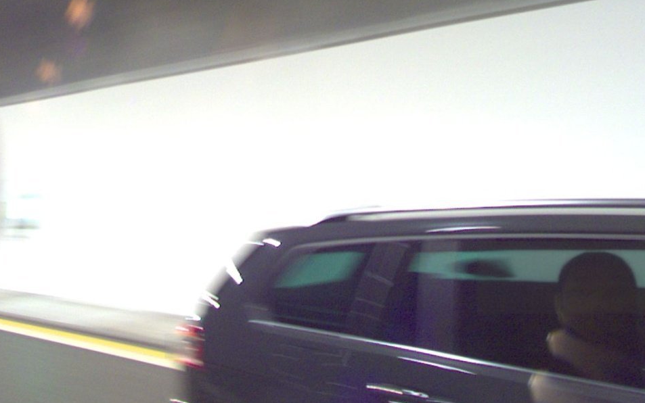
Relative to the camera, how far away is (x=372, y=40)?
6.87 metres

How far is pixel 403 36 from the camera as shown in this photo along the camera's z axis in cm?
669

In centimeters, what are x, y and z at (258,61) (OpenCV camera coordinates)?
(-74, -155, 765)

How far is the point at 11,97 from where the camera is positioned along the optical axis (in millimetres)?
10387

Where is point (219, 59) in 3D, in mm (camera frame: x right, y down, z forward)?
(-1240, -1642, 7948)

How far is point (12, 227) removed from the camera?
35.4ft

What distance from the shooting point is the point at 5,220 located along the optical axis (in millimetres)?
10937

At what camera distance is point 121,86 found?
29.4ft

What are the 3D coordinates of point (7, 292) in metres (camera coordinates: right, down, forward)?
(-4.84, 1.37, 9.81)

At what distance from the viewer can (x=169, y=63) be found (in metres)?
8.38

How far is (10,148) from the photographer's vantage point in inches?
424

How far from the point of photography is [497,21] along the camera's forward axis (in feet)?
20.4
